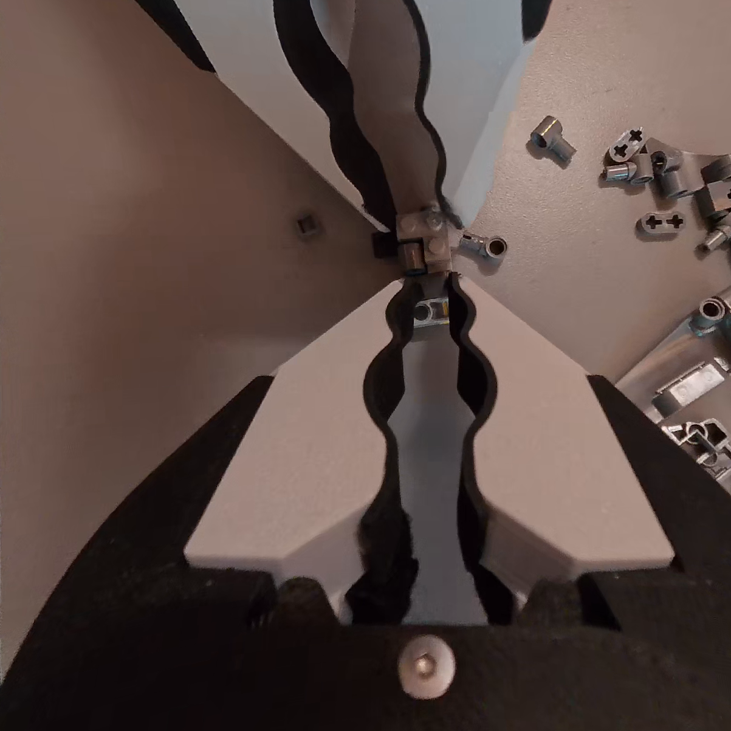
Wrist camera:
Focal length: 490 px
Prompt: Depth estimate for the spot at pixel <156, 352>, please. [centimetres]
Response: 17.1 cm

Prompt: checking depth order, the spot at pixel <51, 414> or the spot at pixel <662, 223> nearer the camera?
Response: the spot at pixel <662, 223>

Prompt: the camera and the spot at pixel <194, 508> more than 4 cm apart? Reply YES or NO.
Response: YES

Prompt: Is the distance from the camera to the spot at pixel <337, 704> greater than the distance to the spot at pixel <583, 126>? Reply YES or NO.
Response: NO

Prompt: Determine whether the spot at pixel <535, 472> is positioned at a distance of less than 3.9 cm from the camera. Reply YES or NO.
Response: NO

